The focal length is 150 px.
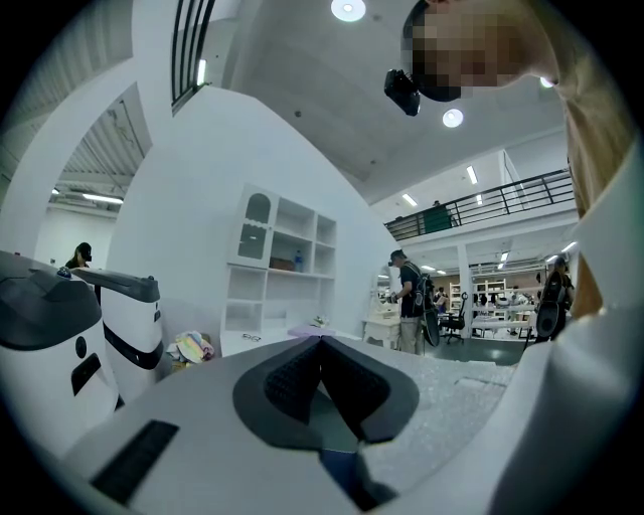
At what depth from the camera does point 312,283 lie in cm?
169.5

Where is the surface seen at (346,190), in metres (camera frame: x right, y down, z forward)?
(0.399, -1.099, 2.302)

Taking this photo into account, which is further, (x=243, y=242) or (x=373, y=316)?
(x=373, y=316)

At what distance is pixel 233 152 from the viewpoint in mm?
1380

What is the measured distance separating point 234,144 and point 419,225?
5212 millimetres

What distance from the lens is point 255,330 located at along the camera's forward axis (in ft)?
3.60

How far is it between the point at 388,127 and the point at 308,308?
19.160ft

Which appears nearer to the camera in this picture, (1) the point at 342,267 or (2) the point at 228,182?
(2) the point at 228,182

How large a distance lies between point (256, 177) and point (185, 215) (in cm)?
83.4

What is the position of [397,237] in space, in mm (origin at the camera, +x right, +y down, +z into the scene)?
(2715, -751, 5063)

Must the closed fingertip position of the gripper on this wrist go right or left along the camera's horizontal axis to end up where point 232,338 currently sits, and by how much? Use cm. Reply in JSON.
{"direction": "left", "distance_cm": 60.9}

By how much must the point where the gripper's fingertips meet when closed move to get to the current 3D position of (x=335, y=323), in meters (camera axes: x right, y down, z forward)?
(0.164, 0.752, 1.694)

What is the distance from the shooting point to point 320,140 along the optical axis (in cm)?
455.4

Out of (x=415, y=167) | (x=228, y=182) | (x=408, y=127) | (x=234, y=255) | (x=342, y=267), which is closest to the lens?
(x=234, y=255)

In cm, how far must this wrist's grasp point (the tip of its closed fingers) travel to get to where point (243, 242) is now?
111.9

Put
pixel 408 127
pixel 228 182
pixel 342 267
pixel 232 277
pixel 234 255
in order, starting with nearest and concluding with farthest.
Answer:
pixel 234 255 < pixel 232 277 < pixel 228 182 < pixel 342 267 < pixel 408 127

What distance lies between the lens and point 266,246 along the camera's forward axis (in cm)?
114.0

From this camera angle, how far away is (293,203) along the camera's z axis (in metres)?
1.38

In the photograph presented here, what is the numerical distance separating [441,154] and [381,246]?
14.800 feet

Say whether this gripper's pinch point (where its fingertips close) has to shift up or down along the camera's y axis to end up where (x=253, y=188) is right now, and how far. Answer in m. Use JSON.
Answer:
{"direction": "up", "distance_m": 0.633}

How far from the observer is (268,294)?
1.39 meters

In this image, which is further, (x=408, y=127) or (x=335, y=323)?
(x=408, y=127)

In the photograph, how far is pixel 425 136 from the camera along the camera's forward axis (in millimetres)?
3859

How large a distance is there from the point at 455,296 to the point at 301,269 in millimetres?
7476

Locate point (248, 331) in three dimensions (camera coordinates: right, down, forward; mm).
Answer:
(-574, 566, 1052)

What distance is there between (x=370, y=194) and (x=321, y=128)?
3408 mm

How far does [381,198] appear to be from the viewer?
594.9 cm
